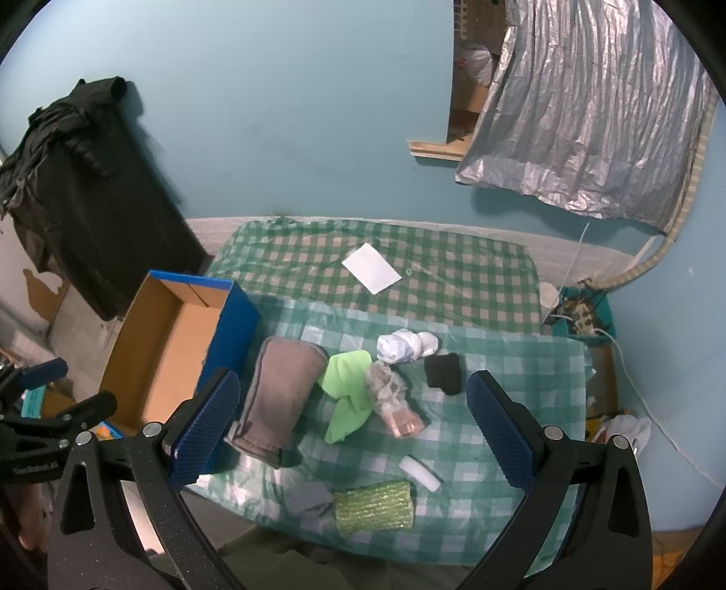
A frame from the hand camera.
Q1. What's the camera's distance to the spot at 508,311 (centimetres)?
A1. Looks like 78.8 centimetres.

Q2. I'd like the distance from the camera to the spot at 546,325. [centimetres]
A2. About 104.1 centimetres.

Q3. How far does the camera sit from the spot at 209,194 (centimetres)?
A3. The camera is 97.4 centimetres from the spot at 209,194.

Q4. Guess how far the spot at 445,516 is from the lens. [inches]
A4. 11.2 inches, roughly.

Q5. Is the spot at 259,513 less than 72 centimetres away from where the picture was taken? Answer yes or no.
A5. yes

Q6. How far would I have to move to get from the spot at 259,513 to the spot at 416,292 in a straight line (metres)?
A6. Best guess: 0.733 metres.

